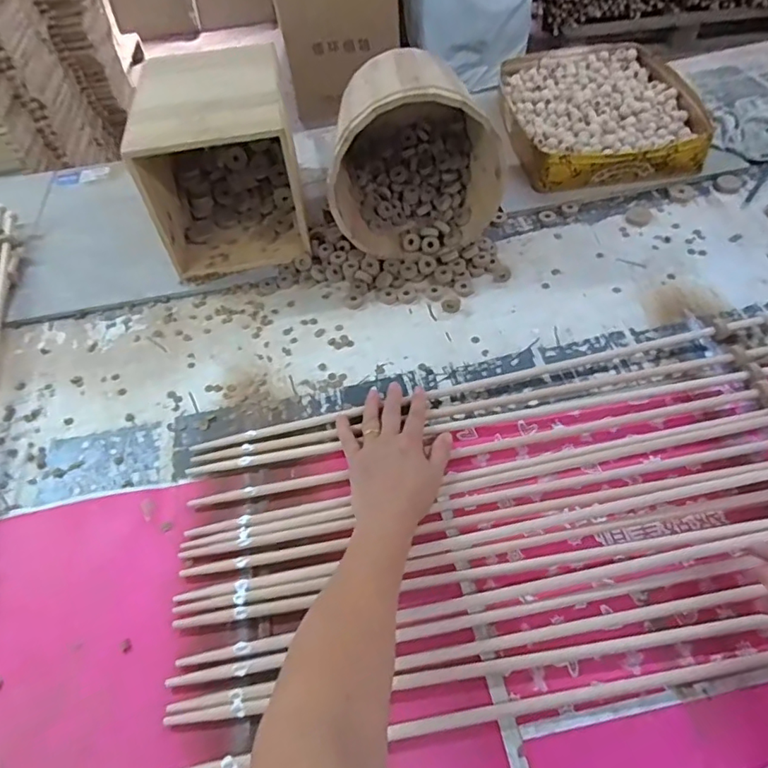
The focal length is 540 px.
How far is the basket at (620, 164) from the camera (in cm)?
95.1
